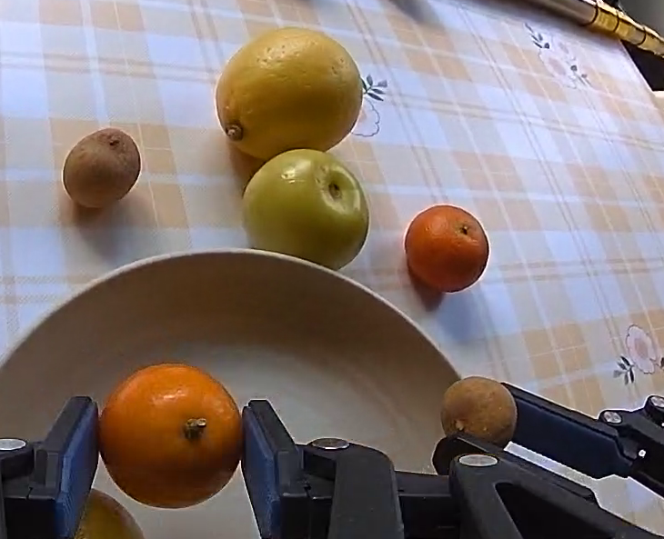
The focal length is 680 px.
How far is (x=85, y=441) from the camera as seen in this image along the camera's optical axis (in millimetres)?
119

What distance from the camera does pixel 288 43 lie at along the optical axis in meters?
0.248

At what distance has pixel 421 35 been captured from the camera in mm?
398

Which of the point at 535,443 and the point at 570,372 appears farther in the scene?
the point at 570,372

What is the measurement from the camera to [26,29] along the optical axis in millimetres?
251

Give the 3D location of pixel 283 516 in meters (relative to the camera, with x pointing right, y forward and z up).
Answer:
(-0.006, 0.101, -0.038)

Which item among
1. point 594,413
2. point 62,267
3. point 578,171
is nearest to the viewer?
point 62,267

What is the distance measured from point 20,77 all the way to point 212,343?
129 mm

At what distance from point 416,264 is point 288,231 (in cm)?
7.5

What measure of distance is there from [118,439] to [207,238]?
0.130 metres

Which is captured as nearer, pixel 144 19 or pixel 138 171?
pixel 138 171

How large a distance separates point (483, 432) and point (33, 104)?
0.653 ft

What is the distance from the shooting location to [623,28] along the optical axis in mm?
580

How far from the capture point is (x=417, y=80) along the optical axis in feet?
1.216

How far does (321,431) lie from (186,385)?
0.348 feet

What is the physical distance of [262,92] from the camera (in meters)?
0.243

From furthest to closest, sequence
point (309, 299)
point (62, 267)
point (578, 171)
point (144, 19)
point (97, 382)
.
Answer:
point (578, 171), point (144, 19), point (309, 299), point (62, 267), point (97, 382)

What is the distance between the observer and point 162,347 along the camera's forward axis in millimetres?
209

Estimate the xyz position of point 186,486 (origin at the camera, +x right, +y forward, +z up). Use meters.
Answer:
(-0.028, 0.129, -0.043)

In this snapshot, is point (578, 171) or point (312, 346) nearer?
point (312, 346)

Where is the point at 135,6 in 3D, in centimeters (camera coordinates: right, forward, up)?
(-8.7, 28.9, 12.2)

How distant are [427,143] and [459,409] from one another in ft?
0.560

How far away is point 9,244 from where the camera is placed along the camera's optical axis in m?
0.206
